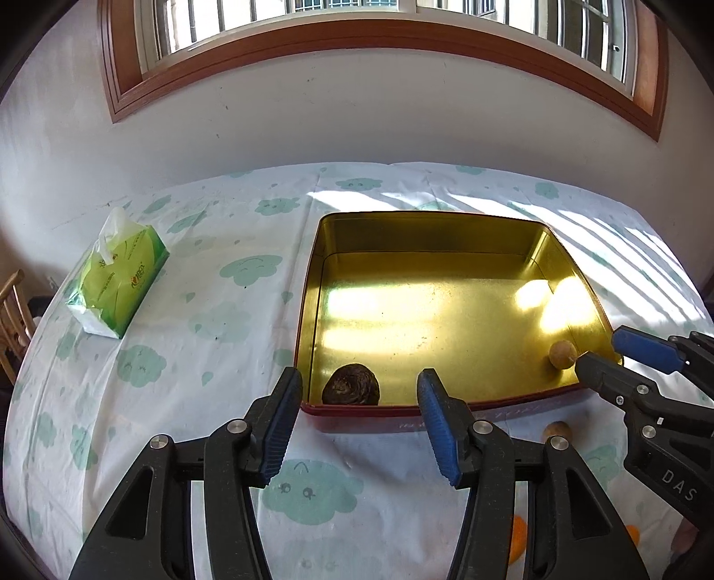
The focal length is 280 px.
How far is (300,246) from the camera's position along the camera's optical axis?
29.2 cm

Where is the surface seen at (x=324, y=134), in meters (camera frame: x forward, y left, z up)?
(0.504, 0.073, 0.355)

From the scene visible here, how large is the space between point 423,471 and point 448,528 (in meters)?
0.04

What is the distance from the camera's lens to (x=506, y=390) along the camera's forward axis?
7.03 inches

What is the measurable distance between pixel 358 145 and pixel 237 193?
0.934 feet

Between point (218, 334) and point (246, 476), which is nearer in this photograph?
point (246, 476)

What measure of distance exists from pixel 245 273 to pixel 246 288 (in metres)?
0.02

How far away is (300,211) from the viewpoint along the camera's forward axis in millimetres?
338

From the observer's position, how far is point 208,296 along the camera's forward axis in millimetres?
248

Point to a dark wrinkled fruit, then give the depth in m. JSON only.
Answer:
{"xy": [350, 386], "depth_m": 0.163}

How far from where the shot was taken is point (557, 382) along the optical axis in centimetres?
17.6

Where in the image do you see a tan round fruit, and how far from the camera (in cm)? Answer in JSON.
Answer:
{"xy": [562, 353], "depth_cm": 17.3}

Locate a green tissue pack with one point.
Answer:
(118,280)

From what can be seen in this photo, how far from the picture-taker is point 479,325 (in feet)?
0.71

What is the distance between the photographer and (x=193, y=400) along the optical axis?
178 millimetres

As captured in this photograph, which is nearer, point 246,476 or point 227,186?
point 246,476

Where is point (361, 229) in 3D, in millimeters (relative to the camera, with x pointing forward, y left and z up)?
(254, -2, 68)

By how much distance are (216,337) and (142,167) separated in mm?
695

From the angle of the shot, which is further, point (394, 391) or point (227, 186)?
point (227, 186)

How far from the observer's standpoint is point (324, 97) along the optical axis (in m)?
0.44
